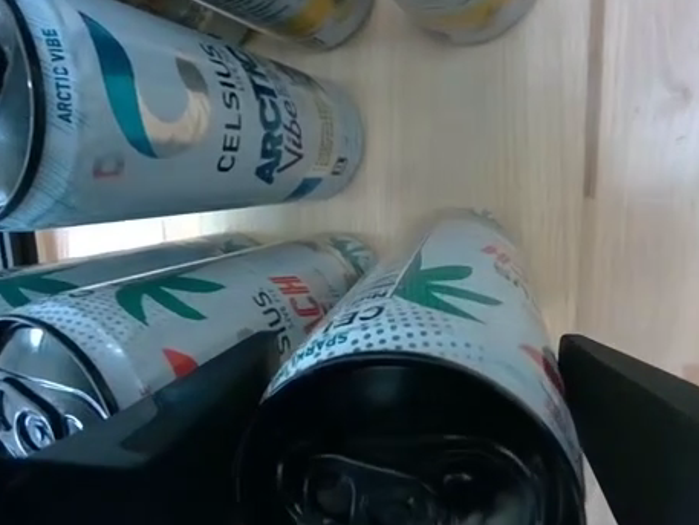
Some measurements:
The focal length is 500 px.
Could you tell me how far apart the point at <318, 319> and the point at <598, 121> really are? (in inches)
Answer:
around 7in
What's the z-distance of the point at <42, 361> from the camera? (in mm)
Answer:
around 107mm
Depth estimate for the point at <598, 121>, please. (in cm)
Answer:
around 23cm
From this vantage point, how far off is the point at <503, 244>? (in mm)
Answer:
around 173mm
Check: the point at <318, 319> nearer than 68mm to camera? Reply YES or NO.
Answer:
NO
